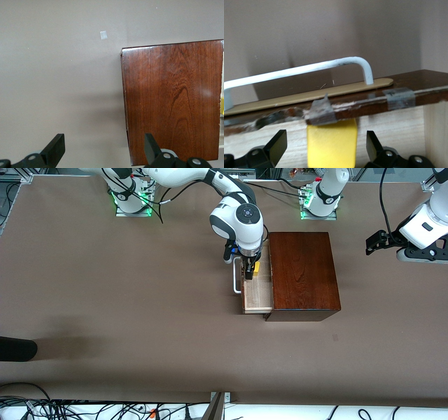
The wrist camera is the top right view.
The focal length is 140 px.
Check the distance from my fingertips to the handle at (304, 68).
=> Straight-line range from the fingertips to the handle at (304, 68): 3.3 in.
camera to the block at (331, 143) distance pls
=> The block at (331, 143) appears at a camera distance of 5.9 in.
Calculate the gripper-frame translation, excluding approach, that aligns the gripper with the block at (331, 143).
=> Getting the TCP in line with the block at (331, 143) takes 0.2 in right and 0.2 in down.
